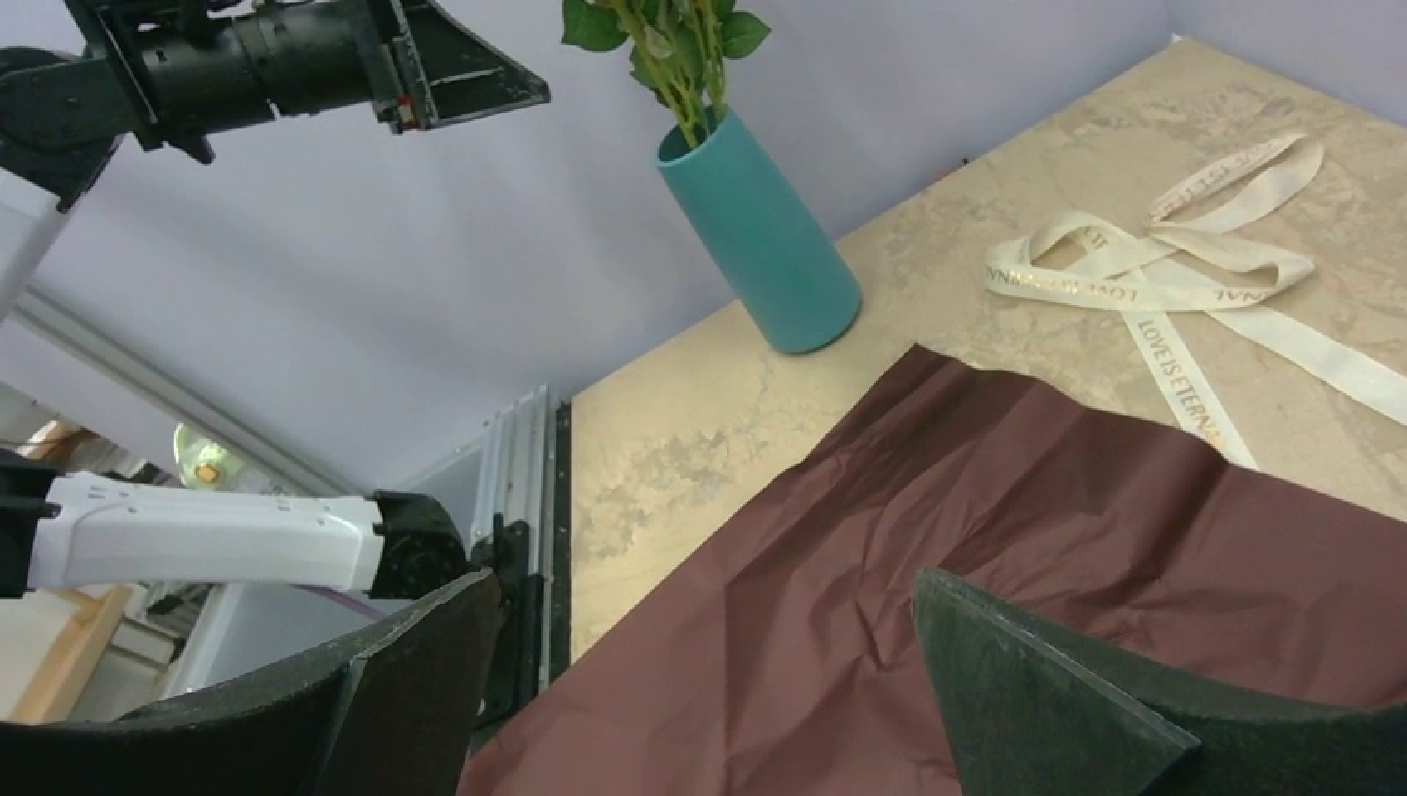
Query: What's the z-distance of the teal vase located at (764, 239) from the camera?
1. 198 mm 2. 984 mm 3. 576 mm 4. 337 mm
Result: 3
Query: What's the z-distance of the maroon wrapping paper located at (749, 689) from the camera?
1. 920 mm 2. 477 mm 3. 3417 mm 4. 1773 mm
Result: 2
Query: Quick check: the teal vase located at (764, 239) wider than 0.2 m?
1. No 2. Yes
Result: 1
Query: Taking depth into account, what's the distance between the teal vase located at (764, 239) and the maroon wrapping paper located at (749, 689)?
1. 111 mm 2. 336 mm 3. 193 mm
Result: 2
